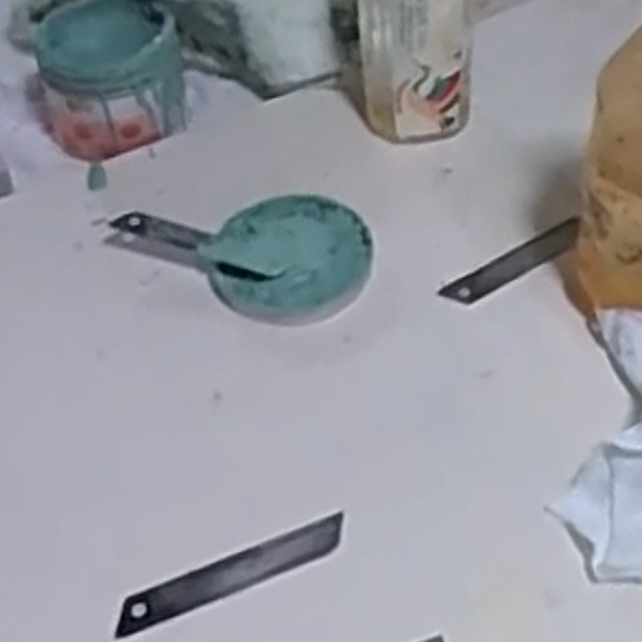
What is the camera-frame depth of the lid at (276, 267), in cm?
64.6
